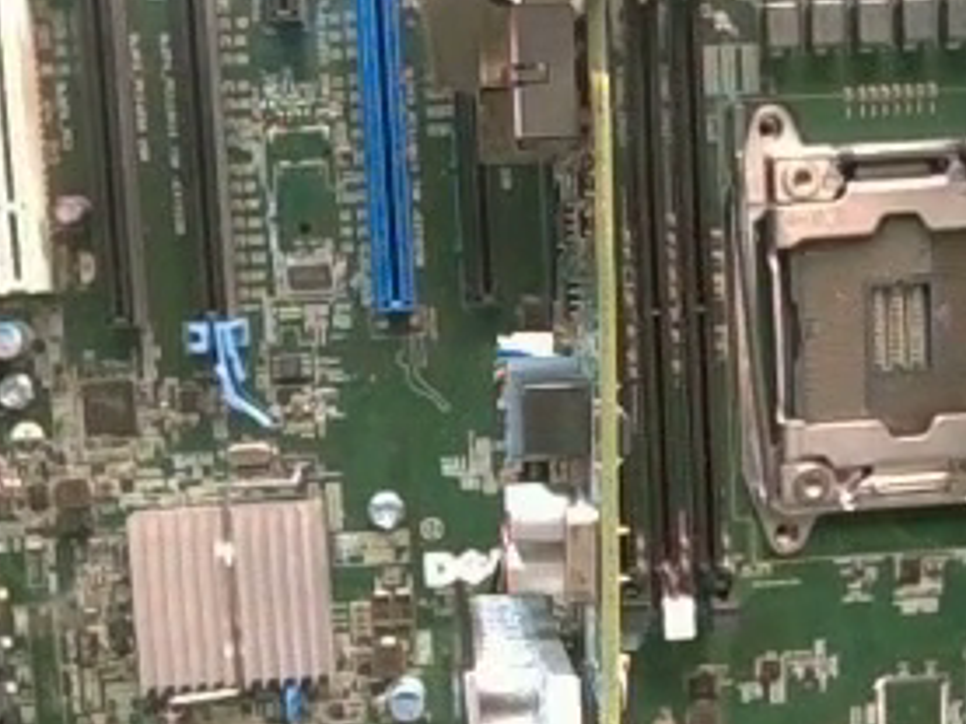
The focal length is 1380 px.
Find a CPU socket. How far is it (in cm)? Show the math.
Position in the image: (901, 260)
Endpoints: (891, 146), (907, 506)
Apparent size = √((907 - 891)² + (506 - 146)²) = 360 px
Physical size ≈ 8.3 cm
Depth = focal length · physical size / apparent size = 1380 · 8.3 / 360 = 31.8 cm
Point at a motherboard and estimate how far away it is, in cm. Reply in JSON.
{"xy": [939, 337], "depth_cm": 31.9}
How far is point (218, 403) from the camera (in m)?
0.316
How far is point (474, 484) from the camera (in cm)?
32.0
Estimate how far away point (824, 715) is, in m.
0.329
